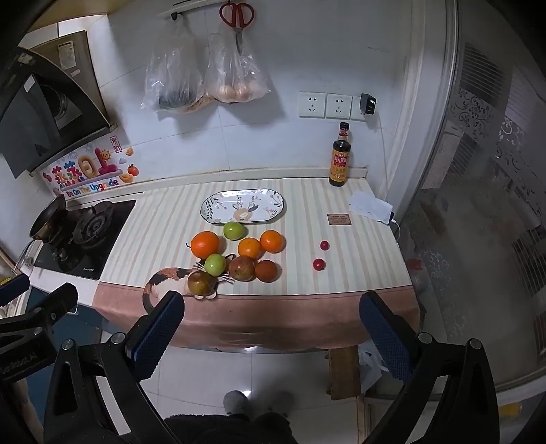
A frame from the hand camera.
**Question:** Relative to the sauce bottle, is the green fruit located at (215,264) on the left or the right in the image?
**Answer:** left

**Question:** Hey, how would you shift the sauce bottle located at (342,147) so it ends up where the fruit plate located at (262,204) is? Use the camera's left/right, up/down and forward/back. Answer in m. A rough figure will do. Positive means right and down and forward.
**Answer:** (-0.26, +0.18, +0.08)

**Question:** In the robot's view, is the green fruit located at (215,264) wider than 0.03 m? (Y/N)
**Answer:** Y.

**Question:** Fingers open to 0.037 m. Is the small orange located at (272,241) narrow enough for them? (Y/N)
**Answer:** N.

